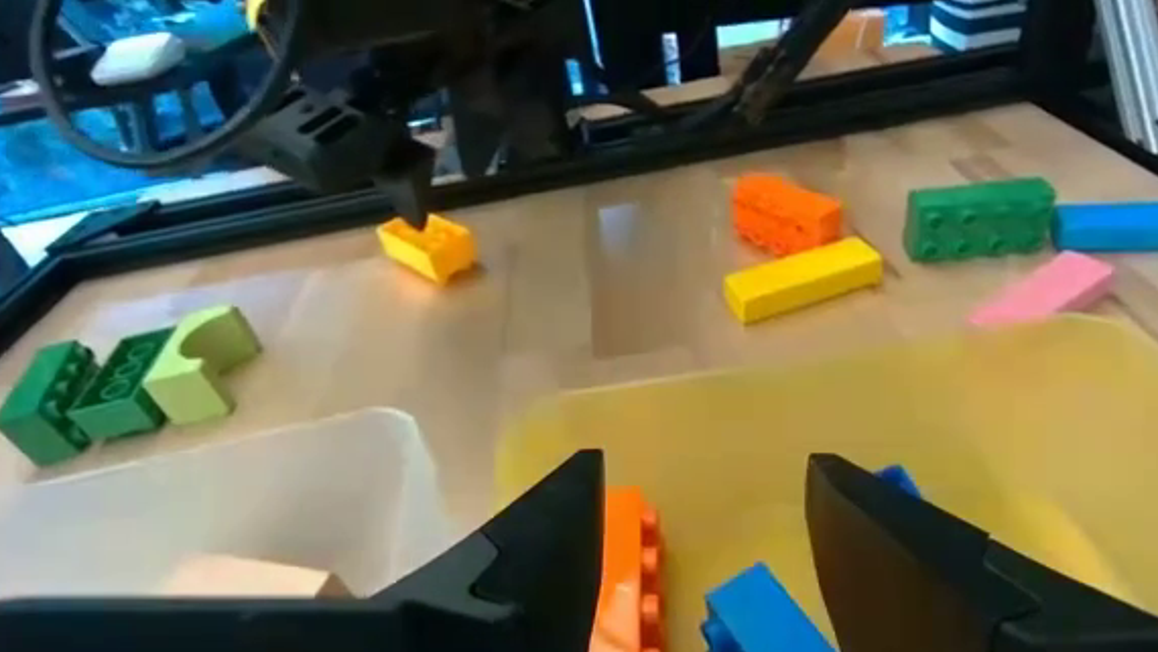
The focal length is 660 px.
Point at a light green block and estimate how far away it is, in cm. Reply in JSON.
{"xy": [214, 344], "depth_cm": 35.3}
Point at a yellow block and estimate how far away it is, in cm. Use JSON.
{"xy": [829, 271], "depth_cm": 31.7}
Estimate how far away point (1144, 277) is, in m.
0.302
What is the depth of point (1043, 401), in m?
0.214
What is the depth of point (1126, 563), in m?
0.198
